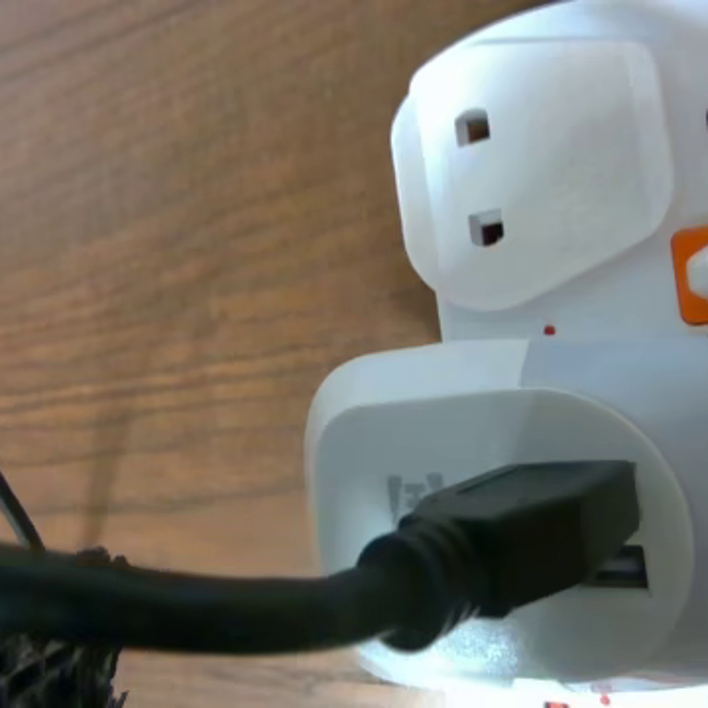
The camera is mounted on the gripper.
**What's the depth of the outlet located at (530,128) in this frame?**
The camera is 0.11 m from the outlet located at (530,128).

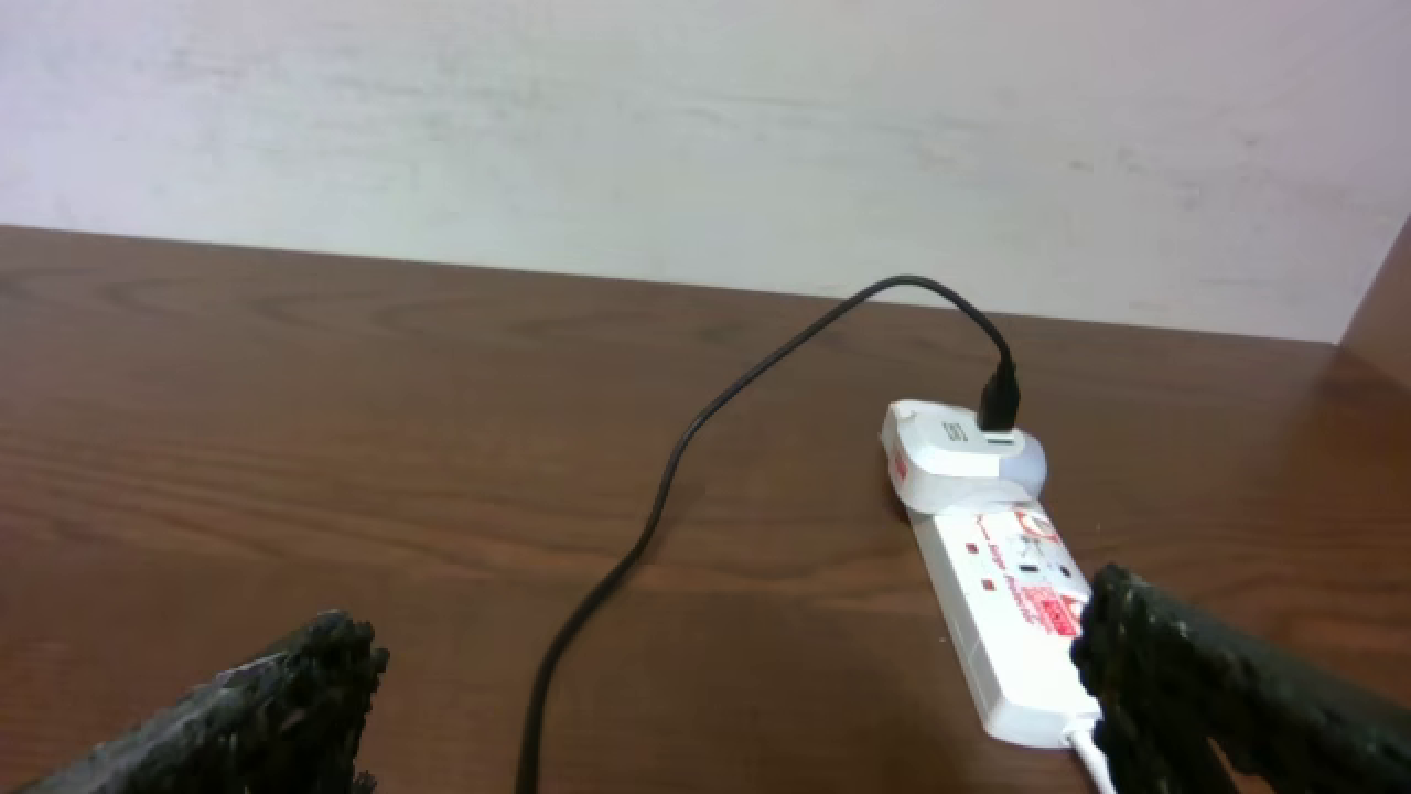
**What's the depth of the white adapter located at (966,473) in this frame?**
The camera is 0.33 m from the white adapter located at (966,473).

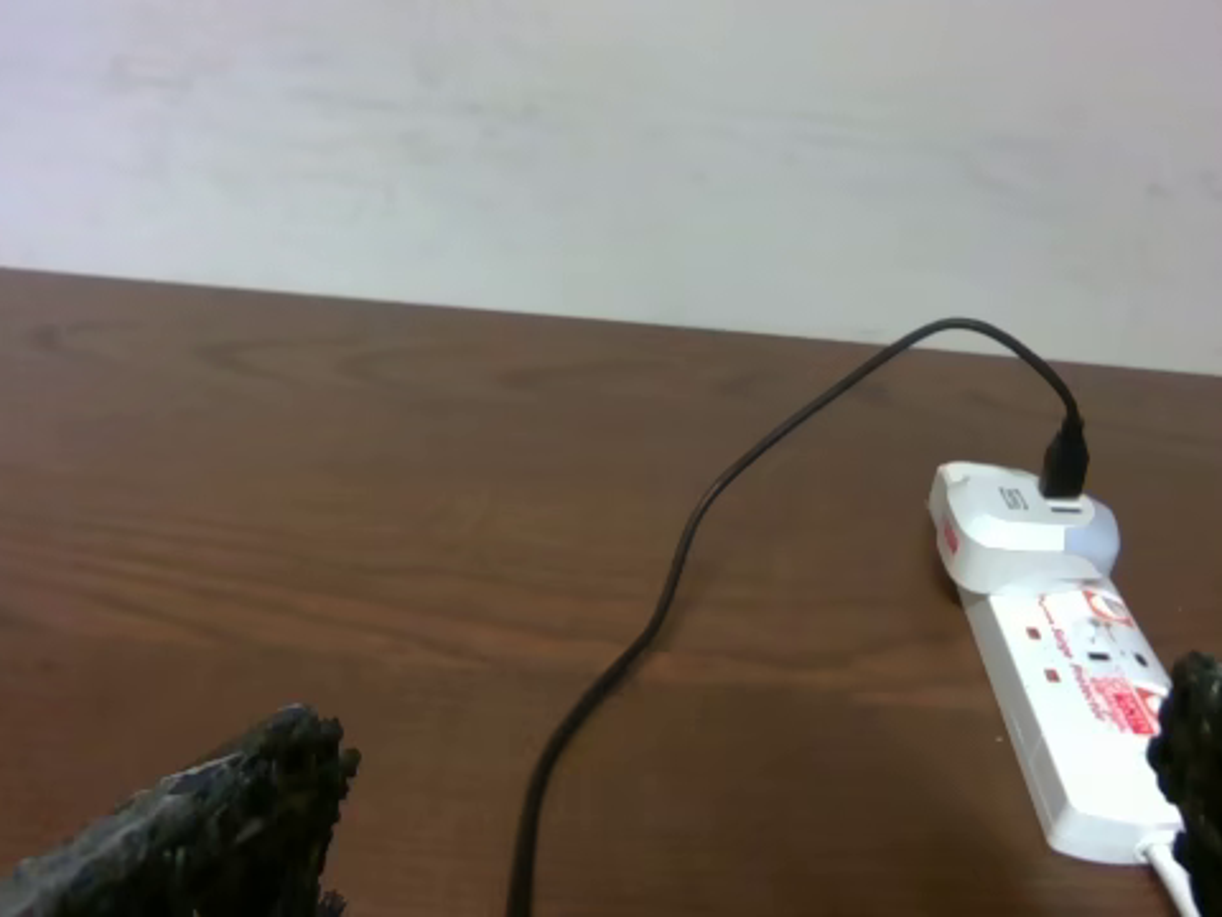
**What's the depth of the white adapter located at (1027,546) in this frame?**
The camera is 0.33 m from the white adapter located at (1027,546).

